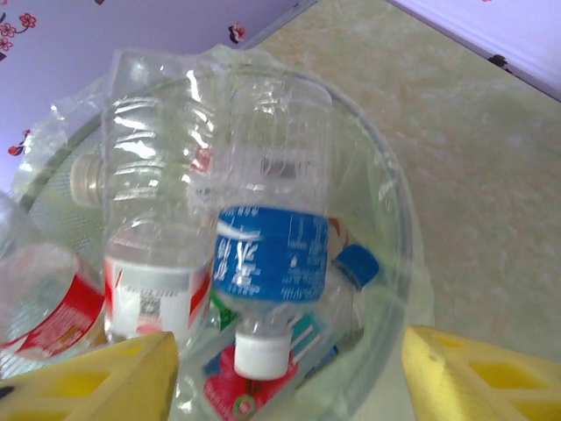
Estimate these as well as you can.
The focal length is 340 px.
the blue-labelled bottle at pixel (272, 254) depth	17 cm
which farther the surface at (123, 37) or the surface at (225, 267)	the surface at (123, 37)
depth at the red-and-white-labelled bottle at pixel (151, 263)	18 cm
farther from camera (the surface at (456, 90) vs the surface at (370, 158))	the surface at (456, 90)
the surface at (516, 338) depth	37 cm
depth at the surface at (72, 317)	20 cm
